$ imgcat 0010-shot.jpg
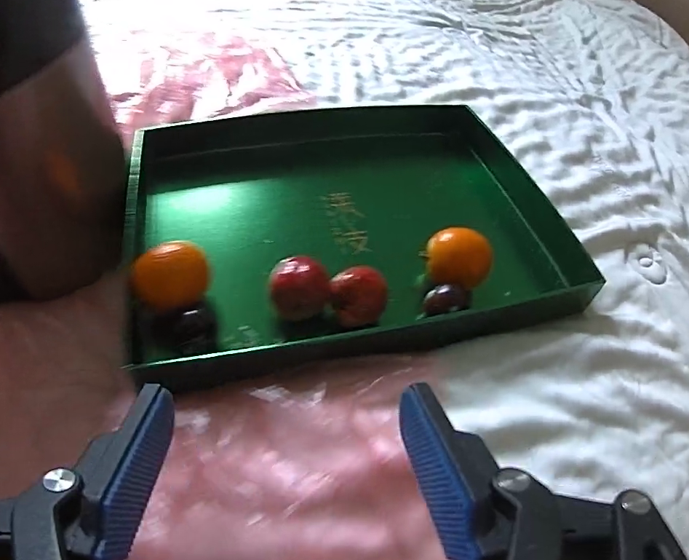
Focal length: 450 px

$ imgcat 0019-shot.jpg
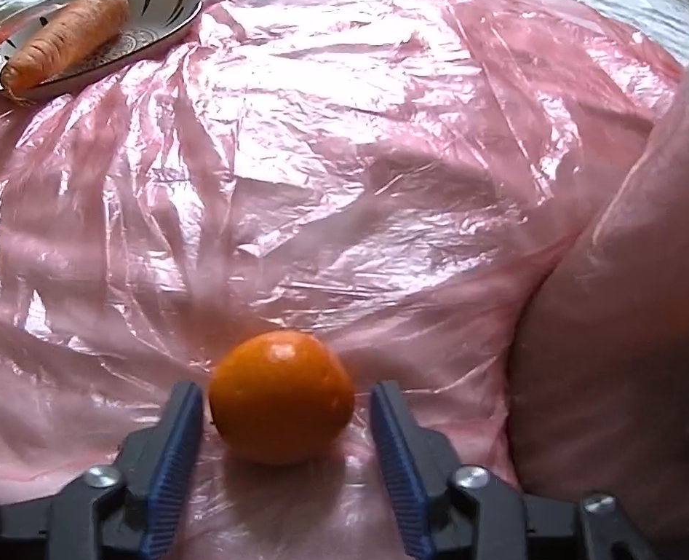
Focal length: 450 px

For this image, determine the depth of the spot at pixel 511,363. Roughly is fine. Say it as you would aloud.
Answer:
Fifteen centimetres.
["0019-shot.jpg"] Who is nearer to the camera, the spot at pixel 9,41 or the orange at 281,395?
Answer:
The orange at 281,395.
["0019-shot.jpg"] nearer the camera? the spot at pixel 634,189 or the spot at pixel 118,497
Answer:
The spot at pixel 118,497.
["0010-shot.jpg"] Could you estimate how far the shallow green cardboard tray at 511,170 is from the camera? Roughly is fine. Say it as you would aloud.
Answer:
Thirty-five centimetres.
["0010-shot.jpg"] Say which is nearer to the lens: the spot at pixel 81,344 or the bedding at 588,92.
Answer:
The spot at pixel 81,344.
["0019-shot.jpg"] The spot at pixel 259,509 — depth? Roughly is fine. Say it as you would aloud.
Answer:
Ten centimetres.
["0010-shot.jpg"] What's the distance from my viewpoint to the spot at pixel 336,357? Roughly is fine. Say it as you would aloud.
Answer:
Twenty-three centimetres.
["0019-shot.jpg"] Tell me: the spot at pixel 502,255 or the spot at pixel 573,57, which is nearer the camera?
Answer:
The spot at pixel 502,255.
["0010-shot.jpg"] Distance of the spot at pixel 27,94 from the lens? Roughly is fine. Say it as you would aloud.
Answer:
Seventeen centimetres.
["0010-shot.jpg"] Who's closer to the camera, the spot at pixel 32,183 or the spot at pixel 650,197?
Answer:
The spot at pixel 32,183.
